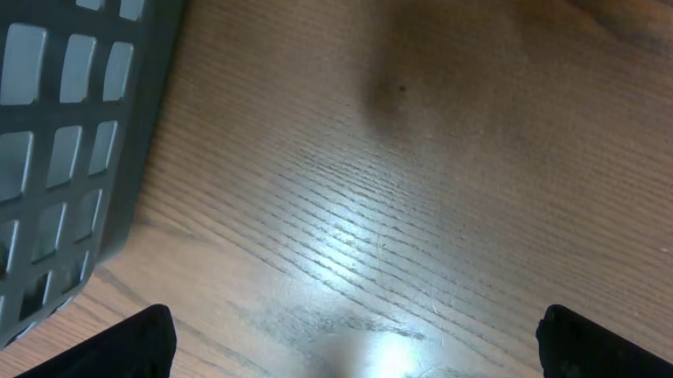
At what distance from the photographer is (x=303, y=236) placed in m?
0.22

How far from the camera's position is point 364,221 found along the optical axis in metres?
0.21

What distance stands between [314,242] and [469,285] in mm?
92

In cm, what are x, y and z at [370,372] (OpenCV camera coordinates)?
(2.1, 11.5, 23.4)

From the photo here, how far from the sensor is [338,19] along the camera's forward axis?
7.65 inches

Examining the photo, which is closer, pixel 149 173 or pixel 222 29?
pixel 222 29

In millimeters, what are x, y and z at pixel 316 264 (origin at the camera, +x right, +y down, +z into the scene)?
(-11, 45, 226)

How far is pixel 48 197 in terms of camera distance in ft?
0.51

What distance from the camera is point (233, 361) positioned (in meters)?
0.25

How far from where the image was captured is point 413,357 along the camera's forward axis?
8.86 inches

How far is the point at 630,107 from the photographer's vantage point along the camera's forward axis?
17.3 centimetres

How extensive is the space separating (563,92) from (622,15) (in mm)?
40

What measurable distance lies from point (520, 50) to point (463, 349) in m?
0.17

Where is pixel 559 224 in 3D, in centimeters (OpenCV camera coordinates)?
(11.6, 1.9, 19.1)

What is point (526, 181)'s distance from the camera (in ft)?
0.62

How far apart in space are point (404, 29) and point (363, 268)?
0.13m

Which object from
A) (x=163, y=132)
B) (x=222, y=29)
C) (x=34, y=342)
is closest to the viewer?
(x=222, y=29)

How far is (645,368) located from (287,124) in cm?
18.3

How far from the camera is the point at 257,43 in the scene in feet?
0.68

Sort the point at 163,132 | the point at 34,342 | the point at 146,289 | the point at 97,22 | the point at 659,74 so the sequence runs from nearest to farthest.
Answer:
1. the point at 97,22
2. the point at 659,74
3. the point at 163,132
4. the point at 146,289
5. the point at 34,342

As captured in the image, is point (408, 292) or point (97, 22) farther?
point (408, 292)

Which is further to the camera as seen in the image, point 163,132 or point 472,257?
point 163,132
